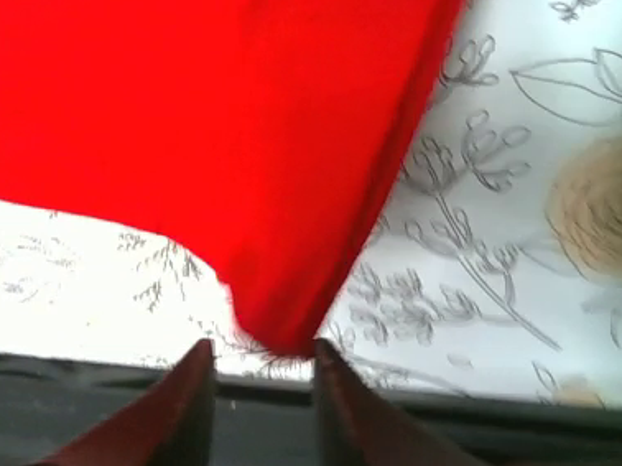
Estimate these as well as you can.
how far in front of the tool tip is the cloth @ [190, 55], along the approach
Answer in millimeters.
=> 73 mm.
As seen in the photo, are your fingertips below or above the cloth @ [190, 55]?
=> Below.
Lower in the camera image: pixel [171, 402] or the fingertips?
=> Pixel [171, 402].
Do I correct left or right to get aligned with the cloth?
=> Left.
